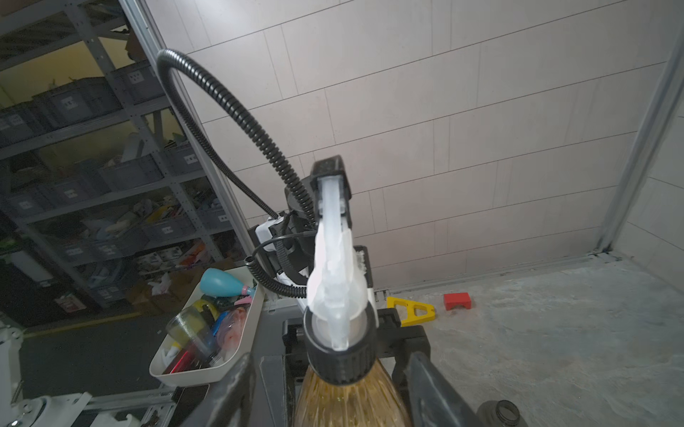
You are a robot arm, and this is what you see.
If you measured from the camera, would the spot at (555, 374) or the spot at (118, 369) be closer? The spot at (555, 374) is closer to the camera.
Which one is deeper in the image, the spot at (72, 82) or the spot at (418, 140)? I'd go with the spot at (72, 82).
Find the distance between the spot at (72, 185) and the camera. 1875 mm, roughly.
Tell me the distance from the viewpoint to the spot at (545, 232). Estimated at 691 mm.
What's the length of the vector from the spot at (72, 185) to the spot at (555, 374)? The distance is about 2901 mm.
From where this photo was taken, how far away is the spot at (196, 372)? 603 mm, roughly.
